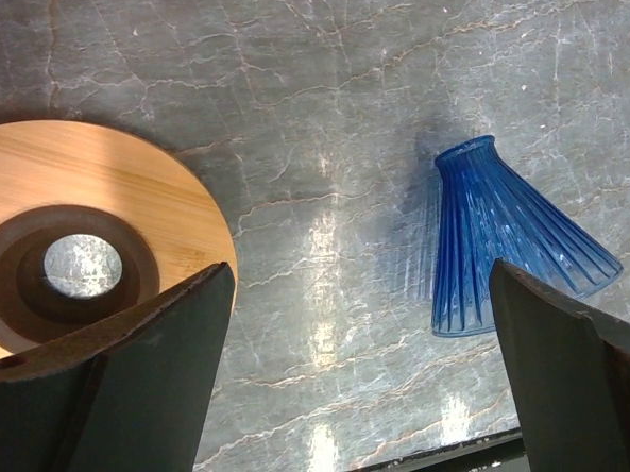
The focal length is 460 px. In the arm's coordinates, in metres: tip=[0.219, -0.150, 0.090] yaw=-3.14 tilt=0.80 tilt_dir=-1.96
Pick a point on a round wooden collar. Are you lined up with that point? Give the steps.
Round wooden collar: pixel (24, 184)
Where the gripper would land if it went straight down: (303, 231)
Error right in the picture ≈ -0.103 m
Error up in the picture ≈ 0.028 m
Picture right, in the arm's axes = (cos(yaw), sin(yaw)) = (cos(-3.14), sin(-3.14)) = (-1.000, -0.002)
Picture up, in the arm's axes = (-sin(yaw), cos(yaw)) = (0.002, -1.000)
Move = error right · picture right + error up · picture up = -0.103 · (-1.000, -0.002) + 0.028 · (0.002, -1.000) = (0.103, -0.028) m
Target = tip + move = (0.219, -0.150) + (0.103, -0.028) = (0.322, -0.178) m
Length of the move = √(0.103² + (-0.028)²) = 0.107 m
Lined up (within 0.02 m)? 0.107 ≥ 0.02, so no
